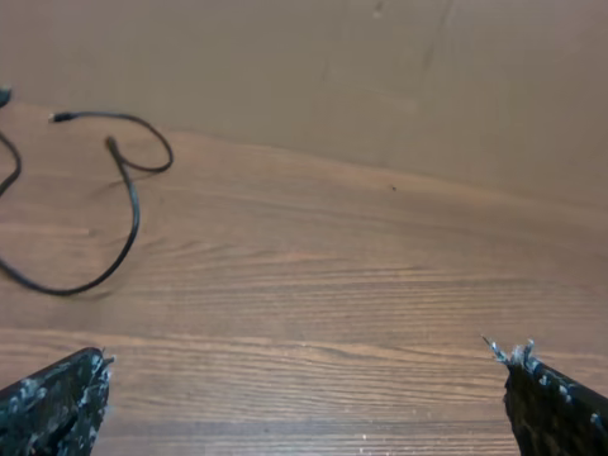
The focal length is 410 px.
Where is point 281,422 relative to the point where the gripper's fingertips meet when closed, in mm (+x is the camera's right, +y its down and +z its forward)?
(-17, 106, 201)

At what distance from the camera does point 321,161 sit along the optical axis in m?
0.65

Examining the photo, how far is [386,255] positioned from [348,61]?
294 millimetres

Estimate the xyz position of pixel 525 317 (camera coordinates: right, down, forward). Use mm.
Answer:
(258, 104, 472)

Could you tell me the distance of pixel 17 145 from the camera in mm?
475

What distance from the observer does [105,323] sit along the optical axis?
12.69 inches

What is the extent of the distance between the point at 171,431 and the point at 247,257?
18.9cm

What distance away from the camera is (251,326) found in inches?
14.09

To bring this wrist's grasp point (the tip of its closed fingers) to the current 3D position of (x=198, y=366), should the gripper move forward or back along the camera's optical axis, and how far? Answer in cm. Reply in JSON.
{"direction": "forward", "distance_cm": 21.9}

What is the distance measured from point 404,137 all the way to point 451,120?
82 millimetres

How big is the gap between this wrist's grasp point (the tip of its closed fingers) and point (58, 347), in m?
0.27

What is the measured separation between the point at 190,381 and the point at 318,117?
1.483 ft

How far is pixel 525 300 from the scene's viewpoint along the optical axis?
0.50 metres

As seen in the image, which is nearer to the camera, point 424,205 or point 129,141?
point 129,141

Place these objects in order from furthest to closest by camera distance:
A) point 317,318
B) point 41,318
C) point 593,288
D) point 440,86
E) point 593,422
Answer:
1. point 440,86
2. point 593,288
3. point 317,318
4. point 41,318
5. point 593,422

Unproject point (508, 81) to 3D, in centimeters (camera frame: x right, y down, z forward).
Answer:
(32.7, -23.4, 64.6)

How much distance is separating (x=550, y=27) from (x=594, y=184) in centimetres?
35.7

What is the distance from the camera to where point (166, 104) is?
59.4cm

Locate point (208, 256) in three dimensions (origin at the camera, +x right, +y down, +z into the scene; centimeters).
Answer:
(-9.5, 2.8, 41.4)

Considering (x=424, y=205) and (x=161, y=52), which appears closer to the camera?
(x=161, y=52)

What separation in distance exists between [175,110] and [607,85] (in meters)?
0.70

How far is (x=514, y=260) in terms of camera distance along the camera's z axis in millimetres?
569

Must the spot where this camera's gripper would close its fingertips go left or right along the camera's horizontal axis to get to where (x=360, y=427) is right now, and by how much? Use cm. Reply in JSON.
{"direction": "right", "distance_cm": 4.2}

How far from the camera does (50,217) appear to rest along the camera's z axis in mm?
397

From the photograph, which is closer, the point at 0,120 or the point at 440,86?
the point at 0,120

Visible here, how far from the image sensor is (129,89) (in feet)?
1.89

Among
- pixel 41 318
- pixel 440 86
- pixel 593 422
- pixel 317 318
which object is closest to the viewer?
pixel 593 422
